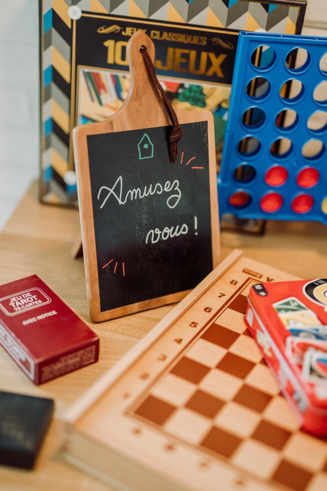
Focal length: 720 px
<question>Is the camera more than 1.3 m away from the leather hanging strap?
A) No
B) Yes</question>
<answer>A)</answer>
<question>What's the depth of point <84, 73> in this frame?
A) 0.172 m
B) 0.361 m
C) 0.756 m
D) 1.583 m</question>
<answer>C)</answer>
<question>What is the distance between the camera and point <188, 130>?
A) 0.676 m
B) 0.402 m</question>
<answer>A)</answer>
